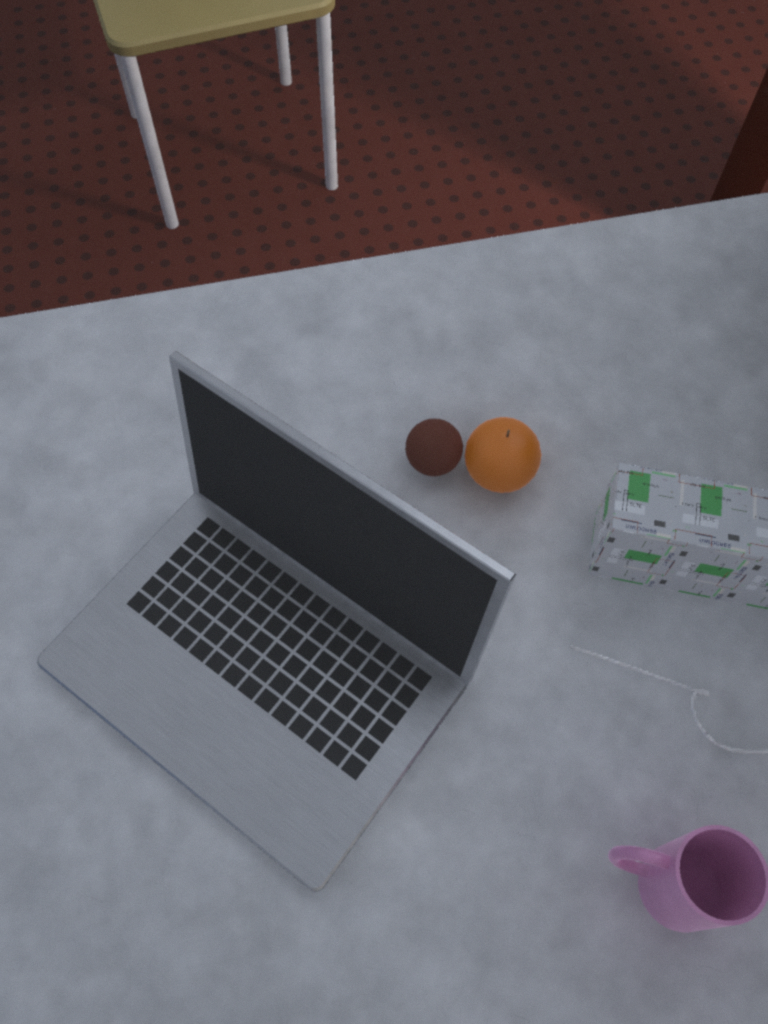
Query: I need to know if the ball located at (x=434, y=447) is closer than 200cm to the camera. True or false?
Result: true
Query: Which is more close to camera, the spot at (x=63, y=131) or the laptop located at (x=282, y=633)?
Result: Looks like the laptop located at (x=282, y=633).
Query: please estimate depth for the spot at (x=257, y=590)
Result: Looks like 83.9cm.
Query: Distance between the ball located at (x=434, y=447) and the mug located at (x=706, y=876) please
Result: 43.4cm
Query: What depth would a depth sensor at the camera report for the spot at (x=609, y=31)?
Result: The camera is 240.1cm from the spot at (x=609, y=31).
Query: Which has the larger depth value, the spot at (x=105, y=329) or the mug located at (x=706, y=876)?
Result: The spot at (x=105, y=329) lies farther out.
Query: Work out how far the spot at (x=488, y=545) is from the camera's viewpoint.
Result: The camera is 87.6cm from the spot at (x=488, y=545).
